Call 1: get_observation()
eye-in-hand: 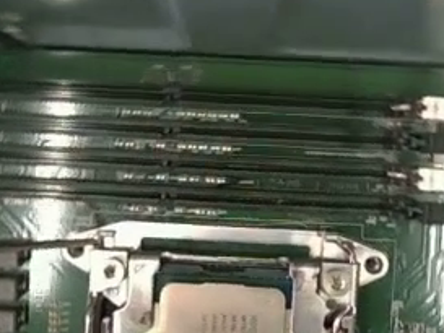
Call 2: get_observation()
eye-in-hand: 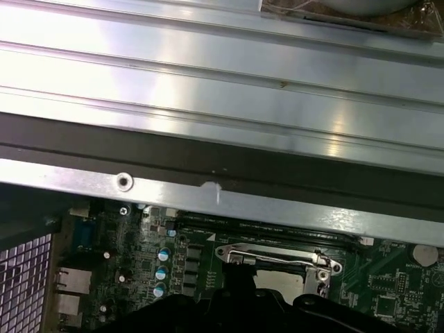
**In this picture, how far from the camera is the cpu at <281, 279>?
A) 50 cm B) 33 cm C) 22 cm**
C

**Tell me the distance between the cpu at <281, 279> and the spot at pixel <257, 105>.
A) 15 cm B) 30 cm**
A

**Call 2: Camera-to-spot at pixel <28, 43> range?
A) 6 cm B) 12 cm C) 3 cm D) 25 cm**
D

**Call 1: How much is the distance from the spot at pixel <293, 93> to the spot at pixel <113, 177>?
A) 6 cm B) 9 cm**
A

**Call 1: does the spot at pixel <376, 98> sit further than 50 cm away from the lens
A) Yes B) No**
B

